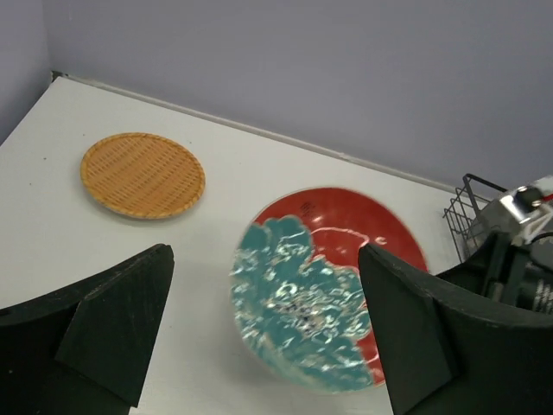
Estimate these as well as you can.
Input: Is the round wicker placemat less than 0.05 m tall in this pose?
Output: Yes
